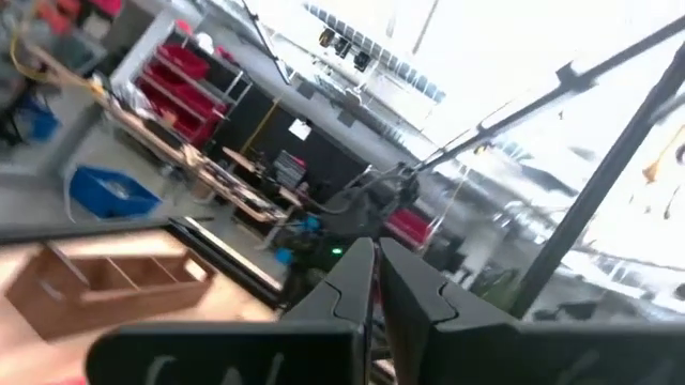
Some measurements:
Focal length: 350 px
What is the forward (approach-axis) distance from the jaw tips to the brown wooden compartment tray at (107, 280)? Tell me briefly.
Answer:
About 264 mm, forward only.
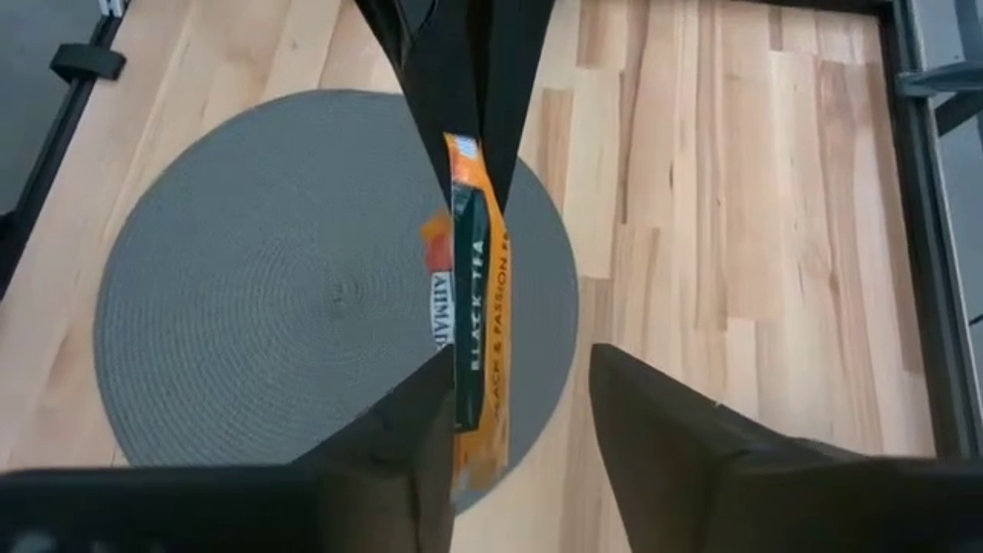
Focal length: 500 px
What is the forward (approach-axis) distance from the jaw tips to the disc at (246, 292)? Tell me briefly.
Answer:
About 264 mm, forward only.
